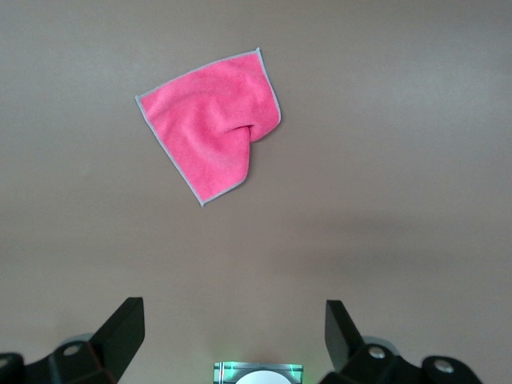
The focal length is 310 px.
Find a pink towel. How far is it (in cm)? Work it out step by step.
Location: (205, 116)
Edge pixels: (167, 152), (276, 100)
Span in pixels = √((276 - 167)² + (152 - 100)²) = 121 px
True span ≈ 22.1 cm
Depth = focal length · true span / span in pixels = 310 · 22.1 / 121 = 56.6 cm
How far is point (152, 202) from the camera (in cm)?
58.9
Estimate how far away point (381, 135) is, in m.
0.579
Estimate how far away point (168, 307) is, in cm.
63.1
